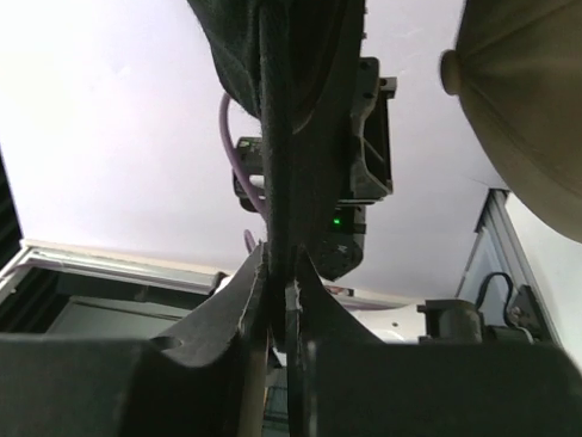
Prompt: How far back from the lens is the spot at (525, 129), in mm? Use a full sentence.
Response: Along the camera's viewing axis, the spot at (525, 129) is 139 mm out.

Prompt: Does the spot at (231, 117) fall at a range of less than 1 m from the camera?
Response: yep

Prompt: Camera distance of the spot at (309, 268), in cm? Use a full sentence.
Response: The range from the camera to the spot at (309, 268) is 12.0 cm.

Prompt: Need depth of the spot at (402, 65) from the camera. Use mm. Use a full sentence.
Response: Measured from the camera, the spot at (402, 65) is 710 mm away.

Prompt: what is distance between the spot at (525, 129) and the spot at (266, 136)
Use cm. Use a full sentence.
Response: The Euclidean distance from the spot at (525, 129) to the spot at (266, 136) measures 8.7 cm.

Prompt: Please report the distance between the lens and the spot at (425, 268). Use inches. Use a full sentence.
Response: The spot at (425, 268) sits 37.2 in from the camera.

